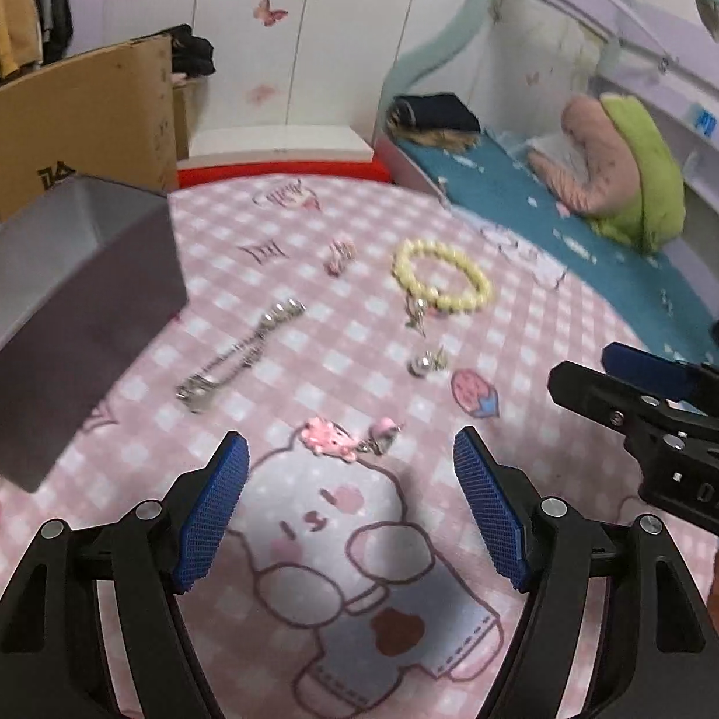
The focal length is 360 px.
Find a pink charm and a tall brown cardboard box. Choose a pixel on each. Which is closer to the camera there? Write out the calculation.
Pink charm: at (323, 435), depth ≈ 15.2 cm
Tall brown cardboard box: at (96, 114), depth ≈ 46.5 cm
Comparison: 15.2 < 46.5
Closer to the camera: pink charm
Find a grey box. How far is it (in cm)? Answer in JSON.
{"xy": [69, 338], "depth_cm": 11.3}
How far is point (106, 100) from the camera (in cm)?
45.1
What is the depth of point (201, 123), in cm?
113.1
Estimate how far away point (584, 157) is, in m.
1.048
